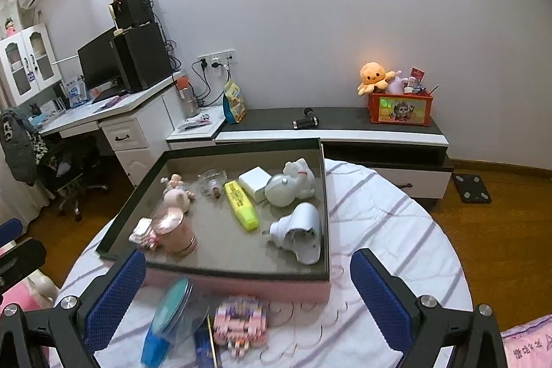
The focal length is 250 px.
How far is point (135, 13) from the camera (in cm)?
100.9
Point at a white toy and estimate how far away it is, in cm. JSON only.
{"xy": [296, 182], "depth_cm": 32.0}
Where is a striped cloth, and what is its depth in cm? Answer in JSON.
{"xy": [327, 361], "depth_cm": 17.0}
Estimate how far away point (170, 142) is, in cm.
133.1
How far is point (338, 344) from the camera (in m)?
0.180
